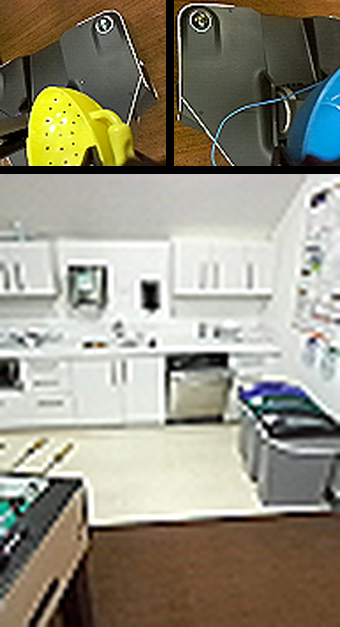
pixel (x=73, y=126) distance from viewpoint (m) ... 0.198
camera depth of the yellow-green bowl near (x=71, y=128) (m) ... 0.198
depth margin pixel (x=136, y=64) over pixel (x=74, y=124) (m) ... 0.240
